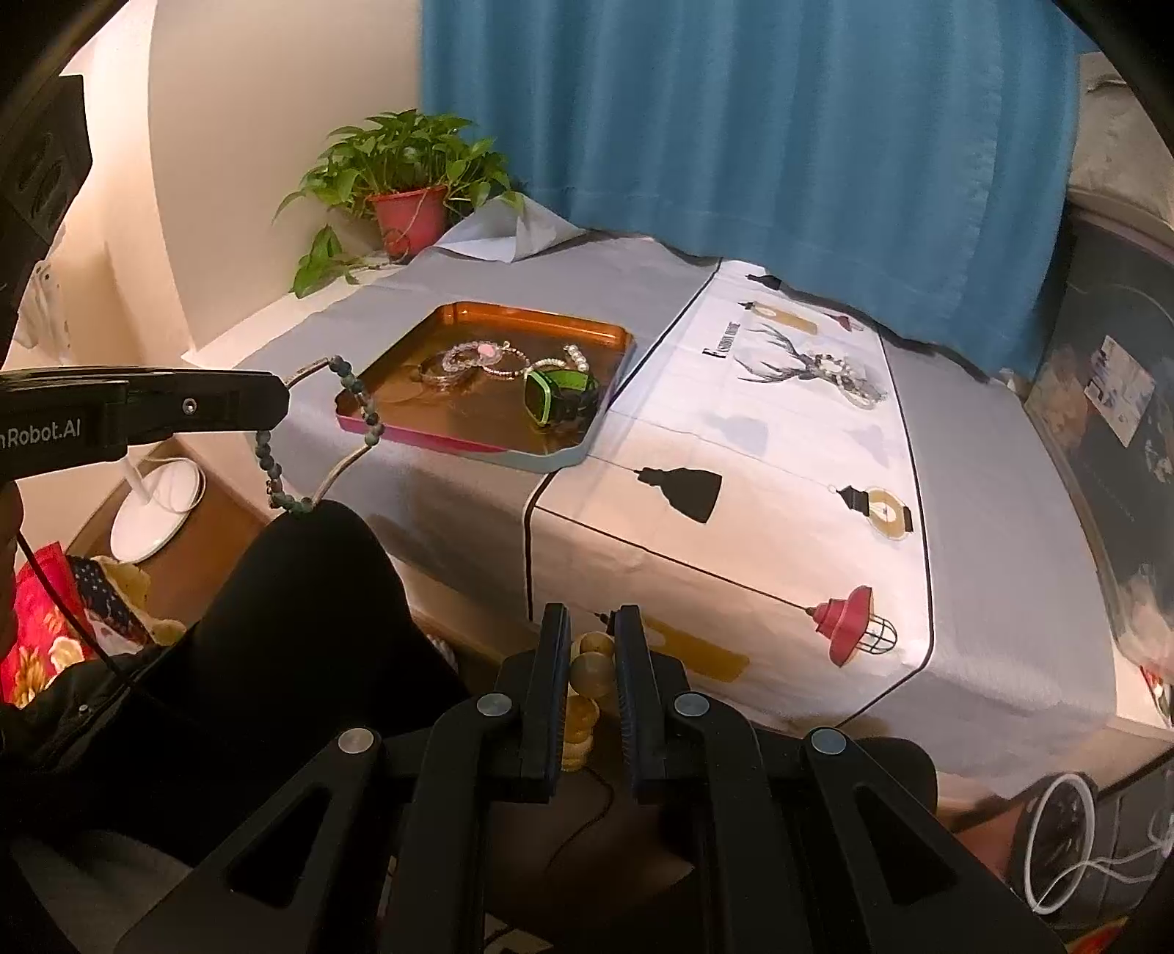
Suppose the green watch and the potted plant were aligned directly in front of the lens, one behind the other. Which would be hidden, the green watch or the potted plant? The potted plant
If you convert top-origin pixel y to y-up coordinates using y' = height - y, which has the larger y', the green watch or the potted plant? The potted plant
